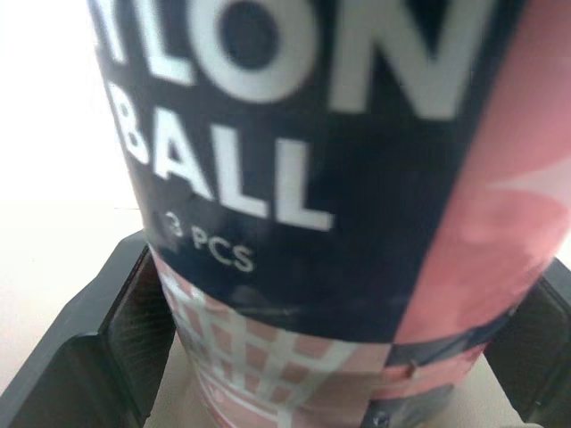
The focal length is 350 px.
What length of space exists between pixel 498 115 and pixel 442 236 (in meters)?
0.01

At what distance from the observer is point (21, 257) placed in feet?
0.35

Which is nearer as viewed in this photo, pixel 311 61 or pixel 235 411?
pixel 311 61

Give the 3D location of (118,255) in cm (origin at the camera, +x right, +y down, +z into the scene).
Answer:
(-3.2, 0.8, 6.5)

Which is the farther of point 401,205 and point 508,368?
point 508,368

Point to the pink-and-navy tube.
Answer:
(312,178)

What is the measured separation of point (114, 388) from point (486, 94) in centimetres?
6.8

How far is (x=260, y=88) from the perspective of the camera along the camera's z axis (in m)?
0.04

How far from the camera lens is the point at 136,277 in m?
0.06

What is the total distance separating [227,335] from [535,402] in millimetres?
55

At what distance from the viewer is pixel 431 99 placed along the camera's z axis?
0.04m

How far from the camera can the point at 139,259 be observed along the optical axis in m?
0.06

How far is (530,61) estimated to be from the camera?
3.5 centimetres

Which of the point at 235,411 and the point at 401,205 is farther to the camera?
the point at 235,411

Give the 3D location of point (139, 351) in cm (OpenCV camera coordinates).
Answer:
(-2.6, 2.4, 6.1)

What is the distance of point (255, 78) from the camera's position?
0.04 metres

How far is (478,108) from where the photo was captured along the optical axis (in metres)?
0.04
